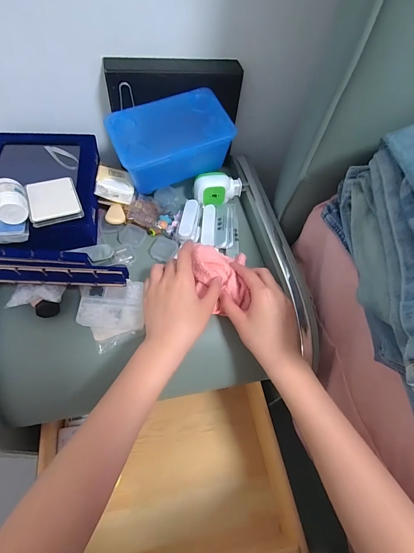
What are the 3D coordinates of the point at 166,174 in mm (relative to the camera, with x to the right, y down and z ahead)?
(-59, -149, 416)

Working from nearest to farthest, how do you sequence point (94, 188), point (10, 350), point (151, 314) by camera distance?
point (151, 314) → point (10, 350) → point (94, 188)

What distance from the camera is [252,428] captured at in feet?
1.606

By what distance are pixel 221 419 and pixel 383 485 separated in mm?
275

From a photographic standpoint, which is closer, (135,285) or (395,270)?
(395,270)

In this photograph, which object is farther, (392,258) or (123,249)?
(123,249)

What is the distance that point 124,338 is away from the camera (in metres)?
0.360

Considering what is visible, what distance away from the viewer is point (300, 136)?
0.405m

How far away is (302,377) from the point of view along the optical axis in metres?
0.300

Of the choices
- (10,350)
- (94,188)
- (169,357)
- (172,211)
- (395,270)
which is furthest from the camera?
(172,211)

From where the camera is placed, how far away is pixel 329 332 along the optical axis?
406 mm

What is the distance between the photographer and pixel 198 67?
43.0 centimetres

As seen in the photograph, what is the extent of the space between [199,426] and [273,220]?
368 mm

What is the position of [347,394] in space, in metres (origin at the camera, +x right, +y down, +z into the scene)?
(0.185, 0.155, 0.374)

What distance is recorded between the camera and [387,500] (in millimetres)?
253

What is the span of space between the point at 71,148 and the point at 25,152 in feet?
0.229

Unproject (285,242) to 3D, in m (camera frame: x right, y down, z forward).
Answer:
(0.121, -0.052, 0.440)

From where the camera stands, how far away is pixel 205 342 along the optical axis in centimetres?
49.9

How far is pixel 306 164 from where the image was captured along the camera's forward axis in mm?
373

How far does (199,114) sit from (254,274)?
0.813ft

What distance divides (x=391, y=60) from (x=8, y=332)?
678 mm

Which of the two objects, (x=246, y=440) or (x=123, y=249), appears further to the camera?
(x=246, y=440)

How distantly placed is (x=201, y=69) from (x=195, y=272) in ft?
1.027
